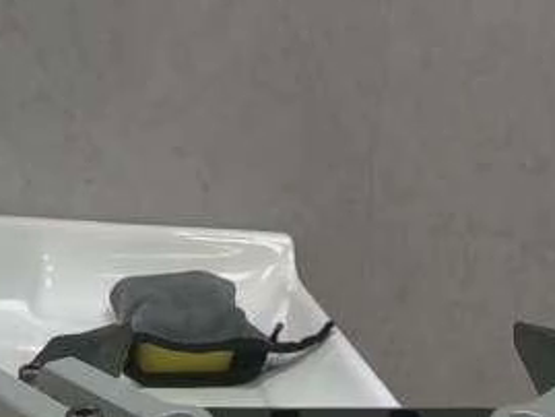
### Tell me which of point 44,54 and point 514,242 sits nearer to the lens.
Looks like point 44,54.

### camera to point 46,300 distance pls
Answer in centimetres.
It's about 67.6 centimeters away.

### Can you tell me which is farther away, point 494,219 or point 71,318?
It's point 494,219.

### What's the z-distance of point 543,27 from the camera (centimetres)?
Somewhere near 78.4 centimeters.

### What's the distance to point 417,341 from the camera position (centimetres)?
It's about 81.3 centimeters away.

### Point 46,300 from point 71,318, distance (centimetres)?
Roughly 3.3 centimeters in a straight line.

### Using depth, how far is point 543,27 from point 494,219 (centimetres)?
They're about 19.7 centimeters apart.

